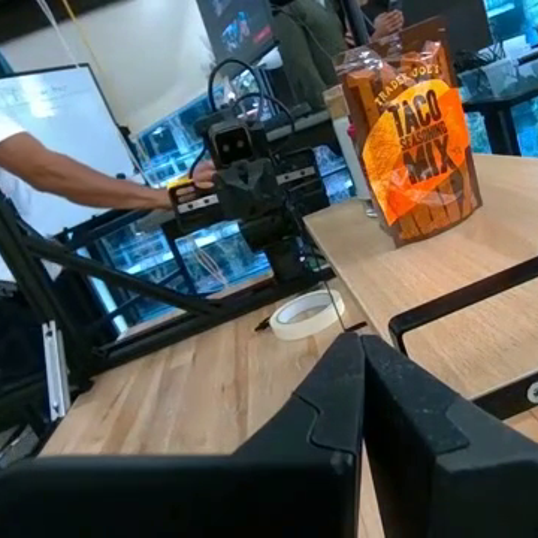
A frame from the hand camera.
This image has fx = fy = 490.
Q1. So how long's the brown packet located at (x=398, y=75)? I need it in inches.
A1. 4.8

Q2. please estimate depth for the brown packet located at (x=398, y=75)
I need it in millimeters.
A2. 287

